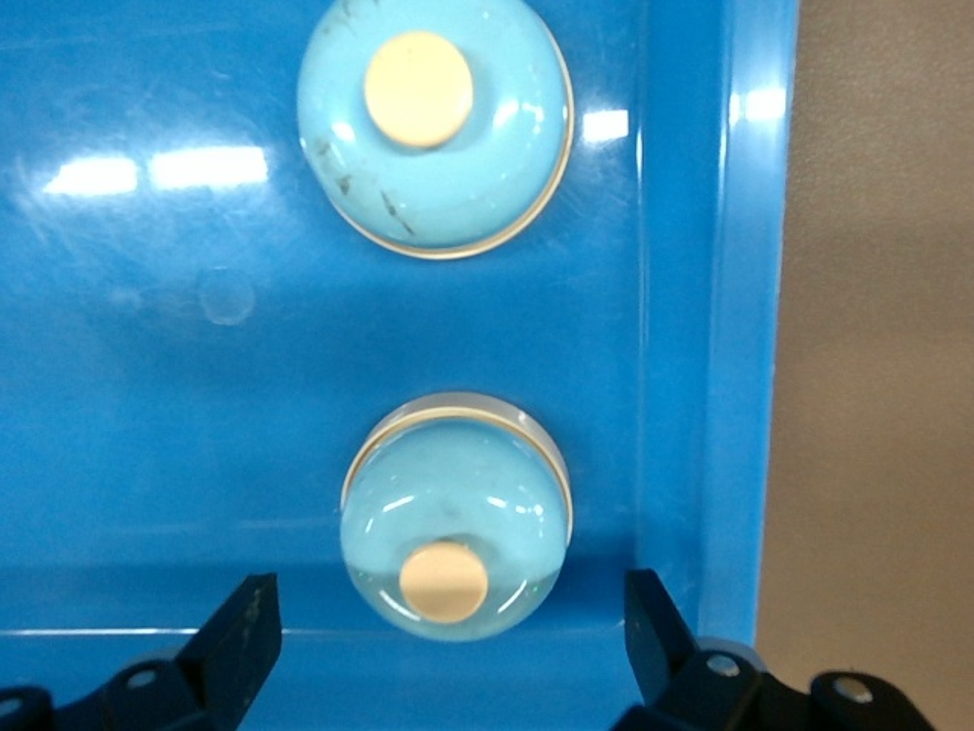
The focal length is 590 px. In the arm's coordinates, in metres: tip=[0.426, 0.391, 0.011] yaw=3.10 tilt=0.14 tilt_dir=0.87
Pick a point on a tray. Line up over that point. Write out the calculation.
Tray: pixel (207, 341)
Spot straight below the gripper: (451, 582)
Offset right in the picture ≈ -0.069 m
Offset up in the picture ≈ 0.066 m
Picture right, in the arm's axes = (cos(yaw), sin(yaw)) = (cos(3.10), sin(3.10)) = (-0.999, 0.042)
Picture up, in the arm's axes = (-sin(yaw), cos(yaw)) = (-0.042, -0.999)
Move = offset right × picture right + offset up × picture up = -0.069 × (-0.999, 0.042) + 0.066 × (-0.042, -0.999) = (0.066, -0.069) m
Goal = tip + move = (0.426, 0.391) + (0.066, -0.069) = (0.492, 0.322) m
Length of the move = √(0.066² + (-0.069)²) = 0.095 m
Lined up before moving (within 0.02 m)? 0.095 ≥ 0.02, so no
